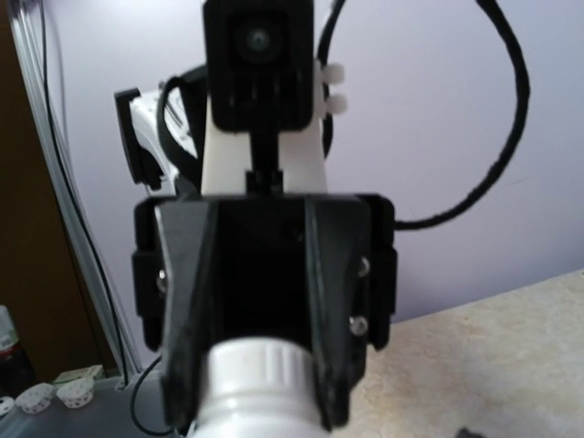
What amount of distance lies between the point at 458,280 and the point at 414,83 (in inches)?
14.25

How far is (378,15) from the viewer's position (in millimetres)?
729

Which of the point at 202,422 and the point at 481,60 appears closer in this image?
the point at 202,422

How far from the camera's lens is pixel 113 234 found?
79.9 cm

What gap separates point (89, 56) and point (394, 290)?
2.440 ft

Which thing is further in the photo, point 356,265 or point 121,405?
point 121,405

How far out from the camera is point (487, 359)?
59.1 cm

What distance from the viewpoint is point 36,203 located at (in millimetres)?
802

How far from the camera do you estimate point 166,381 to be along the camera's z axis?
0.094 meters

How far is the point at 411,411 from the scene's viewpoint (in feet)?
1.750

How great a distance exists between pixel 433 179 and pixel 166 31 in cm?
51.8

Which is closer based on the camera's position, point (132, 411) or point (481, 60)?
point (132, 411)

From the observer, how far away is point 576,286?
70.2 cm

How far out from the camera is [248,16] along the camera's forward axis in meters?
0.139

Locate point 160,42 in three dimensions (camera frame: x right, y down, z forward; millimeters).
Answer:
(-212, -294, 733)

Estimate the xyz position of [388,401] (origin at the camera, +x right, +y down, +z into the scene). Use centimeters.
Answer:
(13.0, 23.4, 57.0)

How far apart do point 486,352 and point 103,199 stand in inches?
26.25
